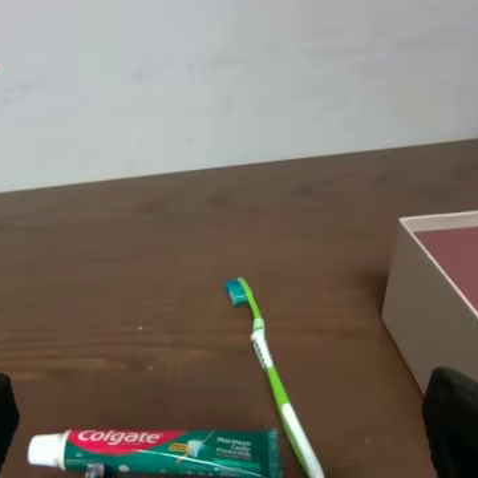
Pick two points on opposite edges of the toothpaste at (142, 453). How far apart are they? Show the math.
True size: about 14.8 cm
Edges: (28, 453), (278, 453)
Size in the image = 278 - 28 = 250 px
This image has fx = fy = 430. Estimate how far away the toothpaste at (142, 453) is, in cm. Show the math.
Depth = focal length * true size / size in the image = 430 * 14.8 / 250 = 25.5 cm
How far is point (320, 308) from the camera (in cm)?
36.1
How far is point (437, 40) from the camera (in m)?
0.561
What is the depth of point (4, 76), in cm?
53.6
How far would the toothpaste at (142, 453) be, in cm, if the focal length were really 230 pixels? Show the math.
Depth = focal length * true size / size in the image = 230 * 14.8 / 250 = 13.6 cm
